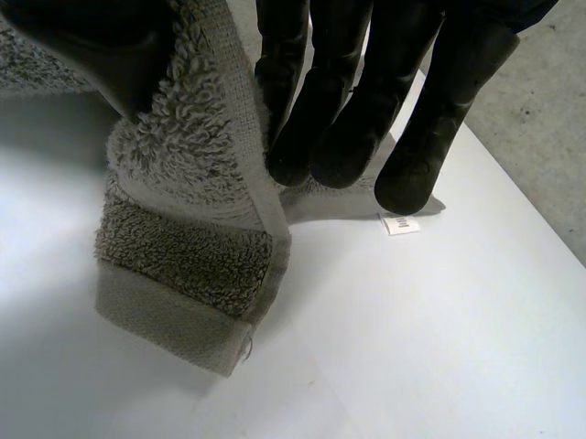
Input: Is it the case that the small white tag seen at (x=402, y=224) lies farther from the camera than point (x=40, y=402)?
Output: Yes
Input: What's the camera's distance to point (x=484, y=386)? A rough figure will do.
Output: 0.28 m
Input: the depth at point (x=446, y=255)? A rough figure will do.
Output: 0.35 m
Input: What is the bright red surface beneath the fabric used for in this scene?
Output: The surface is white, not red.
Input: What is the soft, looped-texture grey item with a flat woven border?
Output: A towel.
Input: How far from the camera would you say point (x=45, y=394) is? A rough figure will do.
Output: 0.14 m
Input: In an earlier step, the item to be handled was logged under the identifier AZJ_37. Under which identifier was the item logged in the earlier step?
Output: AZJ_37
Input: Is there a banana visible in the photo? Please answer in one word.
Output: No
